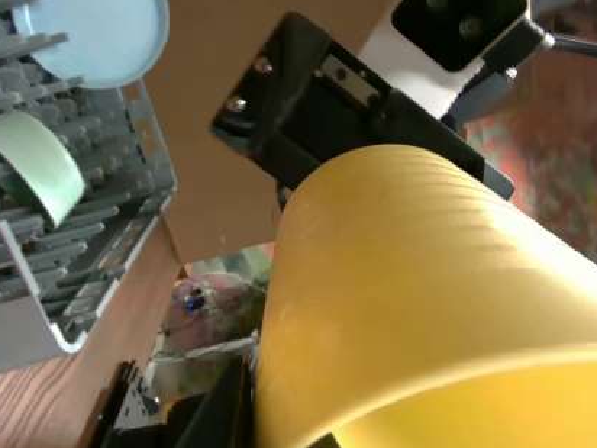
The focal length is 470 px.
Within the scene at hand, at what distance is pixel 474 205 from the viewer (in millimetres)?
86

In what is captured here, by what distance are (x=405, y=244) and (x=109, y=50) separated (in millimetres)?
606

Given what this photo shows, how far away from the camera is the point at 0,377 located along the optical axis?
0.43 metres

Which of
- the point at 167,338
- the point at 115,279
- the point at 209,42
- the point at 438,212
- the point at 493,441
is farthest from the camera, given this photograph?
the point at 167,338

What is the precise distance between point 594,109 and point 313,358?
2.96 meters

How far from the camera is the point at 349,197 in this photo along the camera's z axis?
0.10 metres

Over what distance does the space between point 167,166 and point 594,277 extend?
30.80 inches

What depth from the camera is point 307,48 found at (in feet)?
0.61

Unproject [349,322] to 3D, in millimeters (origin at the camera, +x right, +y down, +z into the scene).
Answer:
(7, 13, 65)

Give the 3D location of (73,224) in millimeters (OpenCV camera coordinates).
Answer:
(-258, 0, 519)

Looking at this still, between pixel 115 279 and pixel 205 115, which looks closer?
pixel 115 279

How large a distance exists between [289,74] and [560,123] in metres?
2.79

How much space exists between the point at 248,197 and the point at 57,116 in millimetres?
464

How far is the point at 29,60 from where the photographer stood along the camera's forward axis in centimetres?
55.4

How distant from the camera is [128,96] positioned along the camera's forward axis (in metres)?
0.76

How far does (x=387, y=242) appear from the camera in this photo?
77 millimetres

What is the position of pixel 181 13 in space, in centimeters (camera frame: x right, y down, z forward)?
(-21.5, -38.7, 84.0)

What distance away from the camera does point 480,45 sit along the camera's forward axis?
0.667ft

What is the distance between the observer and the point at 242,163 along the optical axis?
3.146 ft

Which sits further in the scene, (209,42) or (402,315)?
(209,42)

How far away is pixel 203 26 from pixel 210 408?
2.921ft

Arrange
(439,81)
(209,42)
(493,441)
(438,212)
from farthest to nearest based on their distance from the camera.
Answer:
(209,42) > (439,81) > (493,441) > (438,212)
